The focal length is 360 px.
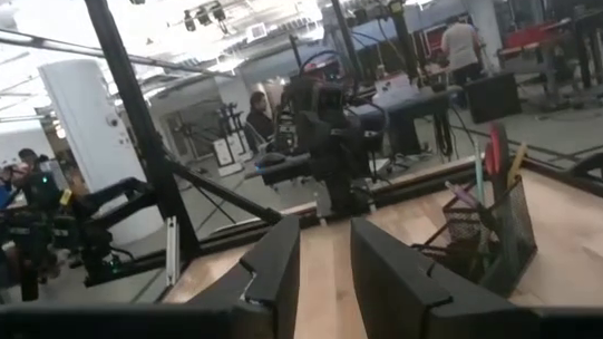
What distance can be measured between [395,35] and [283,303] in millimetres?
1684

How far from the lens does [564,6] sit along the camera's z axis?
335.9 centimetres

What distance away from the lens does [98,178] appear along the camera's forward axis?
13.744 ft

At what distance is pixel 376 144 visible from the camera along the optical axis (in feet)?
2.128

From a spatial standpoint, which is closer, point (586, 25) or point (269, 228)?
point (269, 228)

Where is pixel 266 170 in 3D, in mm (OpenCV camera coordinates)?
(-123, 2, 1277)

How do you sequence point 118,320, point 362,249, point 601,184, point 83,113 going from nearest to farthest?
point 118,320
point 362,249
point 601,184
point 83,113

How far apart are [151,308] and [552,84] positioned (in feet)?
14.275

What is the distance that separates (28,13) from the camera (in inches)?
134.00

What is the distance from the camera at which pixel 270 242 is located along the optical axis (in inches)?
3.33

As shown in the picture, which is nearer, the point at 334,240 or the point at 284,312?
the point at 284,312

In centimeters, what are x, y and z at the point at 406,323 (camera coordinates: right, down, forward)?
(1.9, 2.9, 6.7)

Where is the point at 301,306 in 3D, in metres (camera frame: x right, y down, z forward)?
(0.000, 0.188, 0.496)

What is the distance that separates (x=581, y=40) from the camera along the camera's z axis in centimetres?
341.1

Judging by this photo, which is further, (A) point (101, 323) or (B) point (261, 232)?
(B) point (261, 232)

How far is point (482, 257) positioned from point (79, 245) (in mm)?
815

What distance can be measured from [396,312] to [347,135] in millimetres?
566

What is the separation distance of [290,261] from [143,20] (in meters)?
4.828

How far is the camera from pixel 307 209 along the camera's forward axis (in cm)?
86.2

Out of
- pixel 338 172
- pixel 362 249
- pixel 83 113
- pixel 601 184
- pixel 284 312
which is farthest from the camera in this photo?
pixel 83 113

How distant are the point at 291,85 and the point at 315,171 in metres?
0.195

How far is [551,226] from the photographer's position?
49.6cm

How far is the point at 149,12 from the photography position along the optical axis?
4144 millimetres
